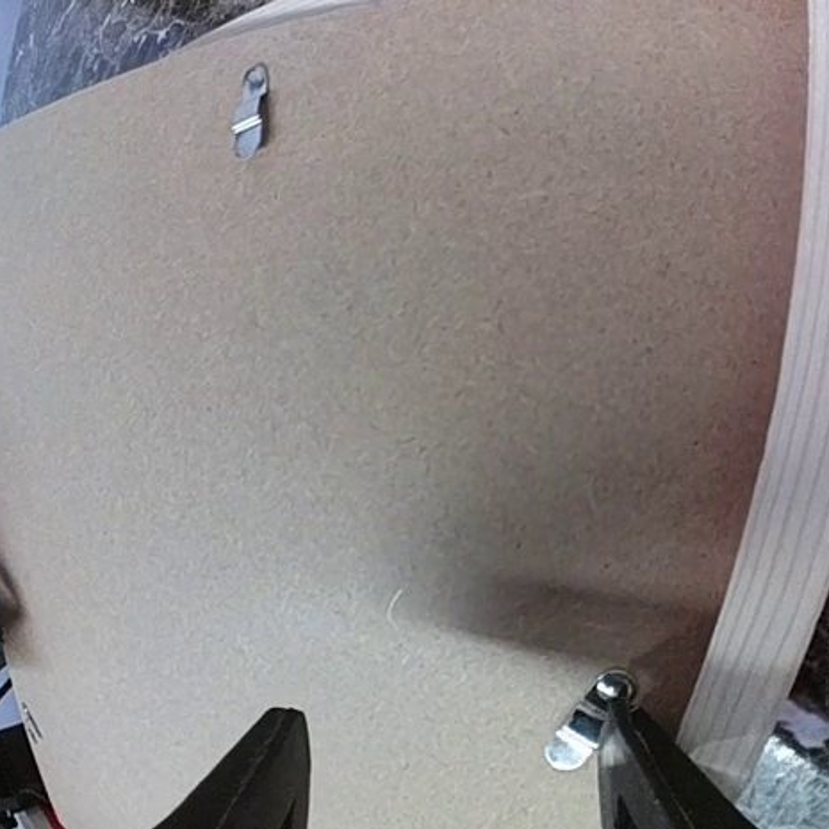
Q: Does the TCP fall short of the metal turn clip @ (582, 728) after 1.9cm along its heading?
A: no
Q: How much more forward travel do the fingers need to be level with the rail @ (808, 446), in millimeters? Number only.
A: 12
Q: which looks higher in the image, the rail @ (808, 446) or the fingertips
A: the rail @ (808, 446)
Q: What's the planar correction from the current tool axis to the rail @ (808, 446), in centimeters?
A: right: 5.4, then up: 4.9
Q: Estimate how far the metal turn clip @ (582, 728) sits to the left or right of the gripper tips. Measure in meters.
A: right: 0.024
